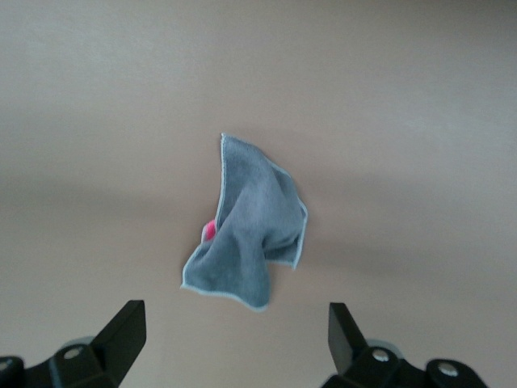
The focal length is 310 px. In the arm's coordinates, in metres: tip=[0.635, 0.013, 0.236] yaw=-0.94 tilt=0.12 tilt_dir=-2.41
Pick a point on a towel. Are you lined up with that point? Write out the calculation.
Towel: at (259, 222)
Where the gripper would land: (247, 207)
Gap right in the image ≈ 0.014 m
Gap up in the image ≈ -0.010 m
Image right, in the arm's axes = (cos(yaw), sin(yaw)) = (cos(-0.94), sin(-0.94)) = (0.590, -0.808)
Image up, in the arm's axes = (-sin(yaw), cos(yaw)) = (0.808, 0.590)
Move = gap right * image right + gap up * image up = 0.014 * (0.590, -0.808) + (-0.010) * (0.808, 0.590) = (0.000, -0.017) m
Goal = tip + move = (0.635, 0.013) + (0.000, -0.017) = (0.635, -0.004) m
Length of the move = sqrt(0.000^2 + (-0.017)^2) = 0.017 m
Lined up (within 0.02 m)? 0.017 < 0.02, so yes
